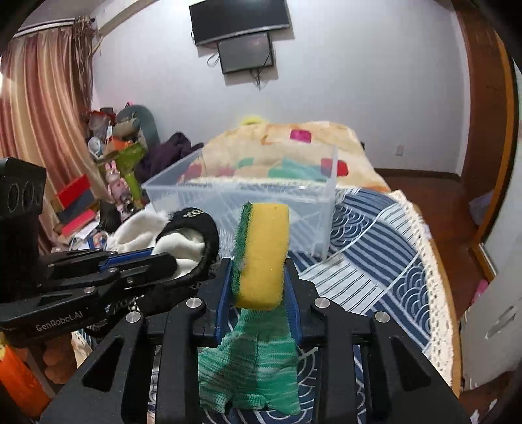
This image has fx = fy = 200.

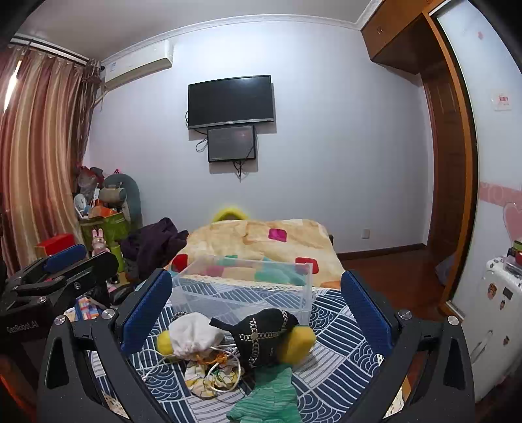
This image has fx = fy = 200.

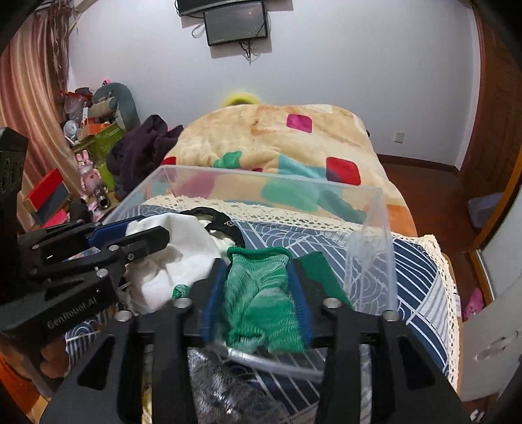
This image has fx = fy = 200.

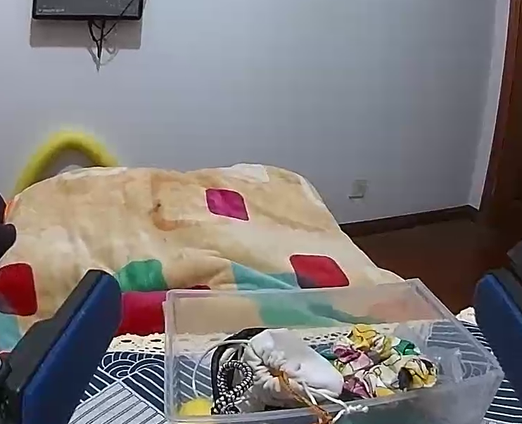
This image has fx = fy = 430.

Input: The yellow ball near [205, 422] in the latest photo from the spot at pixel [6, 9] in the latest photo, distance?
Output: Taking depth into account, the yellow ball near [205, 422] in the latest photo and the spot at pixel [6, 9] in the latest photo are 1.508 metres apart.
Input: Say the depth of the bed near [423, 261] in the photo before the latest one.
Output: The depth of the bed near [423, 261] in the photo before the latest one is 0.165 metres.
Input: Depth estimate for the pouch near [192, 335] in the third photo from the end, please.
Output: Looking through the camera, the pouch near [192, 335] in the third photo from the end is about 0.231 metres away.
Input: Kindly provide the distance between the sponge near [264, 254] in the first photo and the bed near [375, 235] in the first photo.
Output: Measured point to point, the sponge near [264, 254] in the first photo and the bed near [375, 235] in the first photo are 0.172 metres apart.
